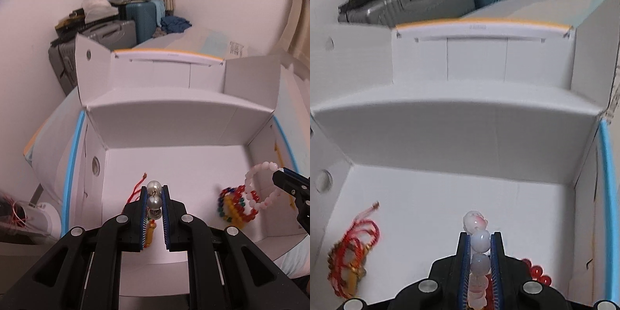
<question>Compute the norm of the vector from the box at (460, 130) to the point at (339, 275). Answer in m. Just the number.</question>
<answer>0.232</answer>
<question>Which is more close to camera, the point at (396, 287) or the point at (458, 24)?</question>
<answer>point at (396, 287)</answer>
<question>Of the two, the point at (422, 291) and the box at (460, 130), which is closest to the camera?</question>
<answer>point at (422, 291)</answer>
